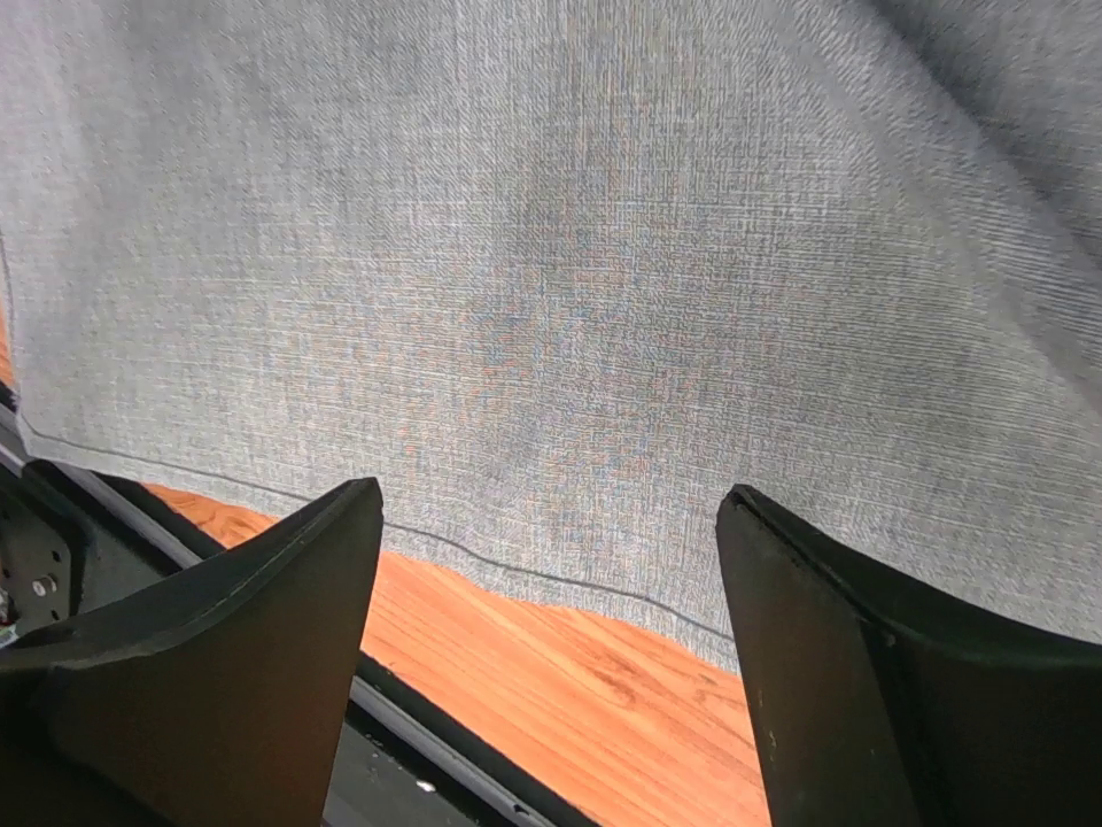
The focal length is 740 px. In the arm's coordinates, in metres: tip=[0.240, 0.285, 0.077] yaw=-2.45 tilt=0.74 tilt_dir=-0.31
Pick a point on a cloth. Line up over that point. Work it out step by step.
Cloth: at (560, 260)
Going straight down, the gripper lands at: (650, 417)
Gap right in the picture ≈ -0.027 m
Gap up in the picture ≈ 0.042 m
Picture right, in the arm's axes = (cos(yaw), sin(yaw)) = (cos(-2.45), sin(-2.45)) = (-0.770, -0.638)
Picture up, in the arm's axes = (-sin(yaw), cos(yaw)) = (0.638, -0.770)
Move = gap right × picture right + gap up × picture up = -0.027 × (-0.770, -0.638) + 0.042 × (0.638, -0.770) = (0.048, -0.015) m
New position = tip + move = (0.240, 0.285) + (0.048, -0.015) = (0.288, 0.270) m
Length of the move = √(0.048² + (-0.015)²) = 0.050 m
Lined up to begin with (within 0.02 m)? 0.050 ≥ 0.02, so no
